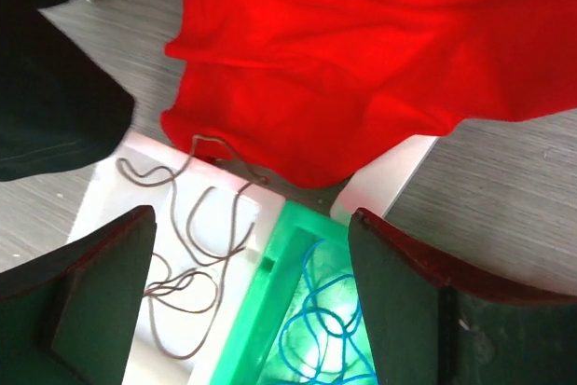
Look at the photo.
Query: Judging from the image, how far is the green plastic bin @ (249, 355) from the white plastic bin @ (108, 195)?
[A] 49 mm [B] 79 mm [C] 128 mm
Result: [C] 128 mm
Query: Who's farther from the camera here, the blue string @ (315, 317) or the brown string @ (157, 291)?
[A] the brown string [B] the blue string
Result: [A] the brown string
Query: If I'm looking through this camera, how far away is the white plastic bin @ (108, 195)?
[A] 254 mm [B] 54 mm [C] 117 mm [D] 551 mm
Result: [A] 254 mm
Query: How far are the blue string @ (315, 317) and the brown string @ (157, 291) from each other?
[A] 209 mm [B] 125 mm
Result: [B] 125 mm
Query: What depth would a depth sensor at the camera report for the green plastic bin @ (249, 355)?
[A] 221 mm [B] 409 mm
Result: [A] 221 mm
